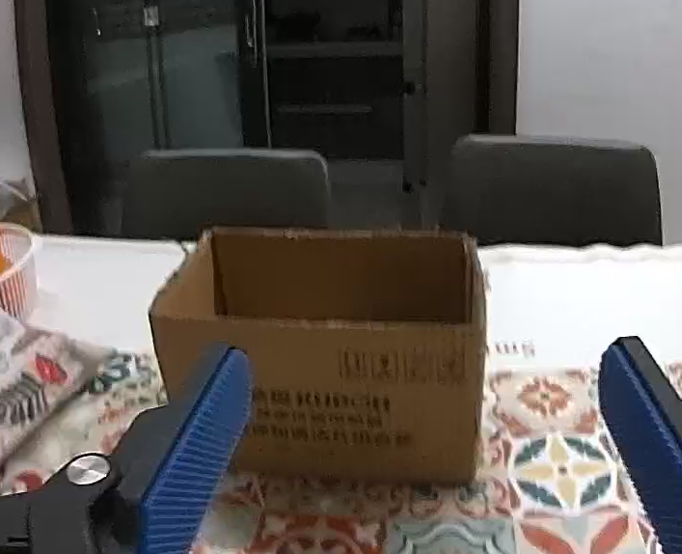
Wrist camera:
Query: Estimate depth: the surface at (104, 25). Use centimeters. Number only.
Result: 167.3
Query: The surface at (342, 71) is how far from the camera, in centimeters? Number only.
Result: 317.8
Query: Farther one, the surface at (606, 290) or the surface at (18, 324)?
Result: surface at (606, 290)
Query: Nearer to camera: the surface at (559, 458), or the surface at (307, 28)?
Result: surface at (559, 458)
